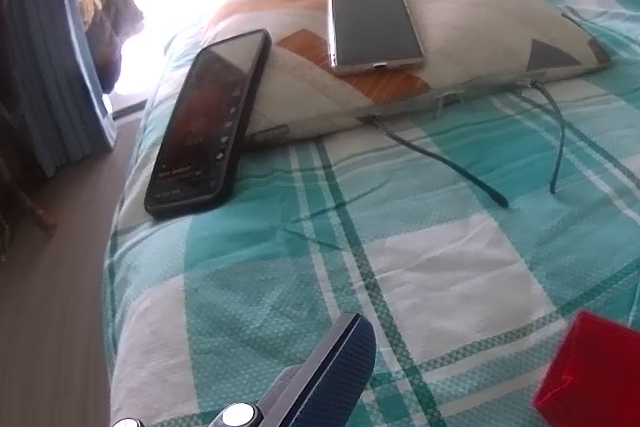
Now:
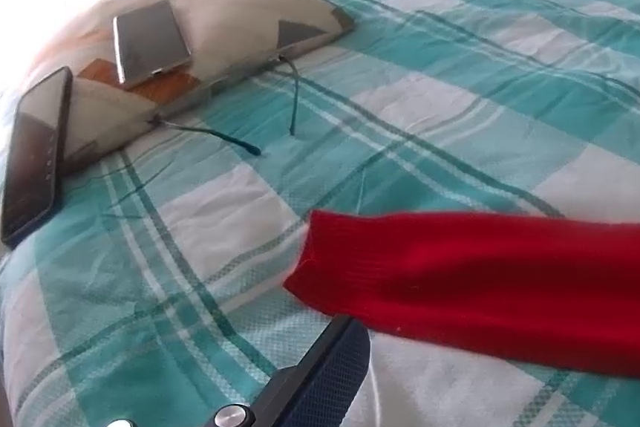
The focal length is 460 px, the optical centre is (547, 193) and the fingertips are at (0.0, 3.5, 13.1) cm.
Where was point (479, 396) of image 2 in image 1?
out of view
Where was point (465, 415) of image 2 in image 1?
out of view
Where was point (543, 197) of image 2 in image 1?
out of view
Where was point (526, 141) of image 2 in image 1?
out of view
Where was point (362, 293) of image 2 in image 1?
out of view
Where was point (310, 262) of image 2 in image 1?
[573, 380]
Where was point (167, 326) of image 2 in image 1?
[361, 416]
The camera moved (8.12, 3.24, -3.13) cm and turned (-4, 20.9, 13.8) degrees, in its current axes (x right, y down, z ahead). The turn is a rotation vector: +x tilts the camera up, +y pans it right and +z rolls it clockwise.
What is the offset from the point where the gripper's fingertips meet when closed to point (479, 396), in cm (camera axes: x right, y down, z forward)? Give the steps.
In image 1: out of view, so can't triangulate
Depth ~ 17.2 cm
Right of the camera ~ -2.8 cm
Down from the camera ~ 8.2 cm
From the fingertips = (right, down, depth) - fingertips = (-2.8, 8.2, 17.2) - (0.0, 3.5, 13.1) = (-2.8, 4.7, 4.1) cm
Would the fingertips close on that exact spot? no
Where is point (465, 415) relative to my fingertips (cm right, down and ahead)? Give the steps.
In image 1: out of view, so can't triangulate
Depth ~ 16.5 cm
Right of the camera ~ -3.2 cm
Down from the camera ~ 8.8 cm
From the fingertips = (right, down, depth) - fingertips = (-3.2, 8.8, 16.5) - (0.0, 3.5, 13.1) = (-3.2, 5.3, 3.4) cm
Would the fingertips close on that exact spot? no
